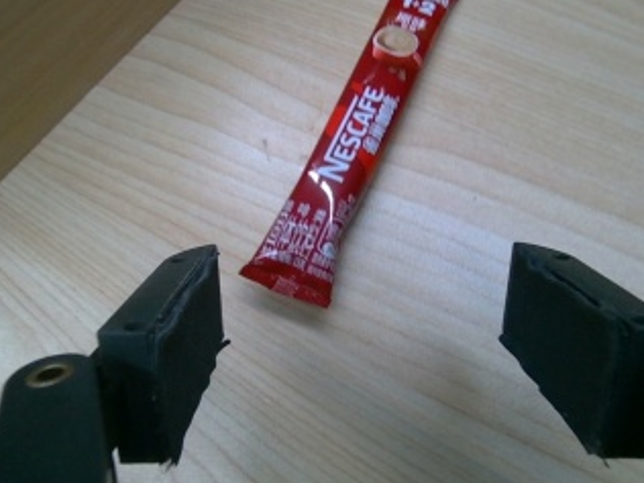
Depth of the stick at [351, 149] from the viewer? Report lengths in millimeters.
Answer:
138 mm.
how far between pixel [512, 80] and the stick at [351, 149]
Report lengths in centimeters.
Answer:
7.1 cm.
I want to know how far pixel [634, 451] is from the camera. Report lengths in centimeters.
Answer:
6.7 cm.
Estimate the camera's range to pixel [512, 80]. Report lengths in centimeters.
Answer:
16.1 cm.
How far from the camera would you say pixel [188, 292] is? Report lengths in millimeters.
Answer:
78 mm.
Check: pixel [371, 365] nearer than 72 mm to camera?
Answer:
No.
